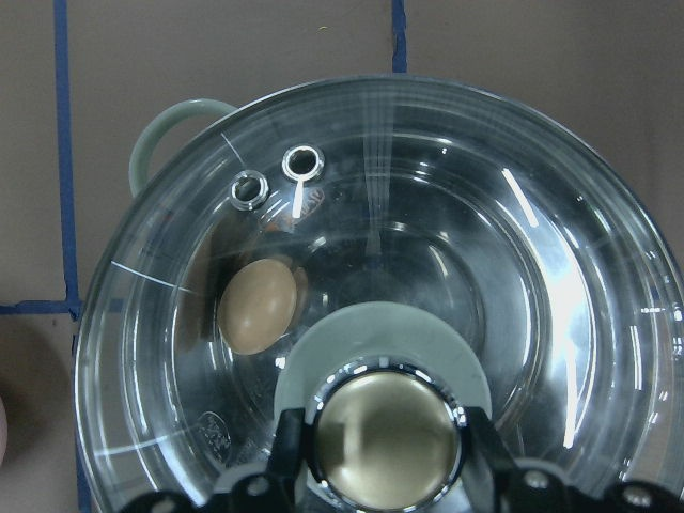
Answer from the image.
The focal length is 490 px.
what depth is the small tan-brown oval egg at [258, 304] at
[A] 11 inches [B] 23 inches
[A]

How wide is the small tan-brown oval egg at [258, 304], for grasping purposes?
[A] 2 inches [B] 4 inches [C] 8 inches [D] 1 inch
[A]

